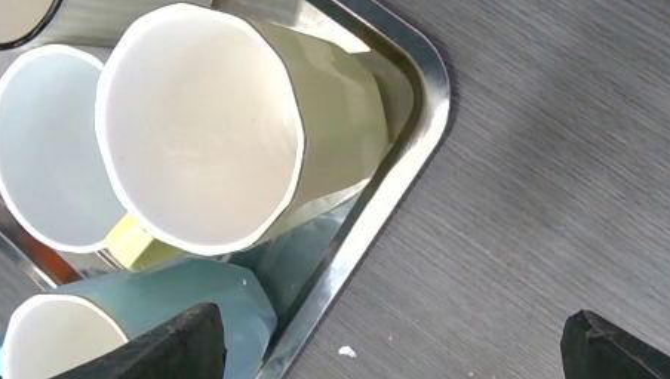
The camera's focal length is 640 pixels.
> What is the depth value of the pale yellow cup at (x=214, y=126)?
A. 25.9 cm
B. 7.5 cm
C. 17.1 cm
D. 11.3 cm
A. 25.9 cm
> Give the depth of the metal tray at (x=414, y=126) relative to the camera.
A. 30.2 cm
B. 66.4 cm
A. 30.2 cm
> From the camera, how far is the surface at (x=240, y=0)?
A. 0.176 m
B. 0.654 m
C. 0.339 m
C. 0.339 m
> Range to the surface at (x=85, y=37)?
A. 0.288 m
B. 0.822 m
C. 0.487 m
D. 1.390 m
A. 0.288 m
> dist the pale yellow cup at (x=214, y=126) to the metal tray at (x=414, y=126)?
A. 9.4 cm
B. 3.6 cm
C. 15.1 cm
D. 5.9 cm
A. 9.4 cm
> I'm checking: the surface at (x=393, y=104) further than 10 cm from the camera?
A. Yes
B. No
A. Yes
